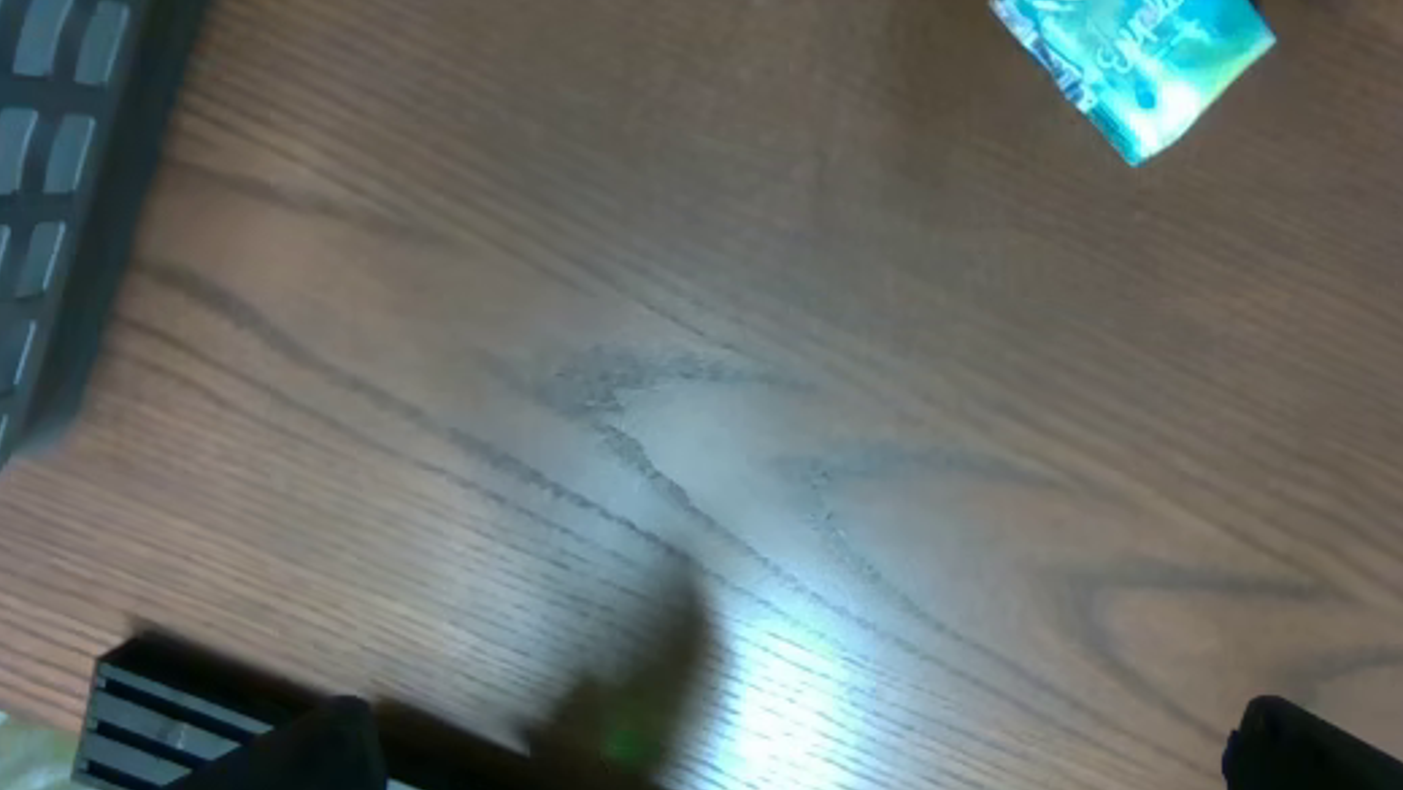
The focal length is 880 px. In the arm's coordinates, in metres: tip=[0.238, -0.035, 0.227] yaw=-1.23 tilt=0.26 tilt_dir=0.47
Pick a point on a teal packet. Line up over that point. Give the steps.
Teal packet: at (1142, 28)
Spot straight below the gripper: (812, 402)
Offset right in the image ~ 0.099 m
Offset up in the image ~ 0.125 m
Image right, in the arm's axes = (cos(yaw), sin(yaw)) = (cos(-1.23), sin(-1.23)) = (0.334, -0.942)
Image up, in the arm's axes = (-sin(yaw), cos(yaw)) = (0.942, 0.334)
Move = offset right * image right + offset up * image up = 0.099 * (0.334, -0.942) + 0.125 * (0.942, 0.334) = (0.151, -0.052) m
Goal = tip + move = (0.238, -0.035) + (0.151, -0.052) = (0.389, -0.087) m
Length of the move = sqrt(0.151**2 + (-0.052)**2) = 0.160 m
Already lined up (within 0.02 m)? 0.160 >= 0.02, so no
